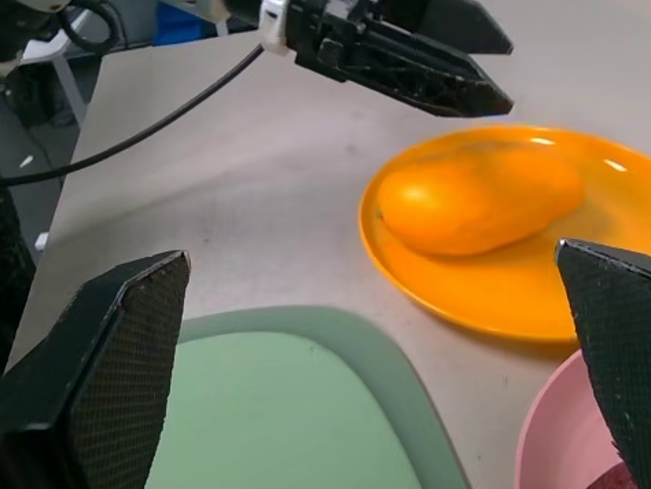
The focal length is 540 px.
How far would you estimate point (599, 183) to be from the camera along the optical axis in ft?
1.16

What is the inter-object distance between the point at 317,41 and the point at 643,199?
0.23 metres

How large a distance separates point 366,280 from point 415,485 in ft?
0.40

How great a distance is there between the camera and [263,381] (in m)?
0.26

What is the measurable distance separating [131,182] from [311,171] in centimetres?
14.5

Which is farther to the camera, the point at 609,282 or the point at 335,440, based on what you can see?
the point at 335,440

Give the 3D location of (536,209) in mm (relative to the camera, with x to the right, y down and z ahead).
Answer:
(115, -19, 295)

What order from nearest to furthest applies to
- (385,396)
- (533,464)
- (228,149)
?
(533,464)
(385,396)
(228,149)

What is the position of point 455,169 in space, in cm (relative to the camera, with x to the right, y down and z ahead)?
(7.2, -4.2, 30.2)

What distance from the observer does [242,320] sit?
29.6 centimetres

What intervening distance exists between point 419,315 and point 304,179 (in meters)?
0.16

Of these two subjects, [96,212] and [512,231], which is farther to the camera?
[96,212]

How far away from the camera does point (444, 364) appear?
265 millimetres

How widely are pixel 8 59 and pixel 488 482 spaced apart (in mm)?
304

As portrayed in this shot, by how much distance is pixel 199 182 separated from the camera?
1.373 feet

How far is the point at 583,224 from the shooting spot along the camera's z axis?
328 mm

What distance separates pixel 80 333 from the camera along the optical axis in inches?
2.60

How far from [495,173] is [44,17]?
0.804 feet

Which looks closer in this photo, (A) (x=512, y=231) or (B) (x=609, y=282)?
(B) (x=609, y=282)

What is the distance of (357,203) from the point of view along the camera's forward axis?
376 millimetres

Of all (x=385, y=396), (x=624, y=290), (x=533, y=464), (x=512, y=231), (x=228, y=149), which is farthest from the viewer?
(x=228, y=149)

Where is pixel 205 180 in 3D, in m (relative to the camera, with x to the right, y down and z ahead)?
(-0.093, -0.050, 0.419)

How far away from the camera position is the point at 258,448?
237 mm
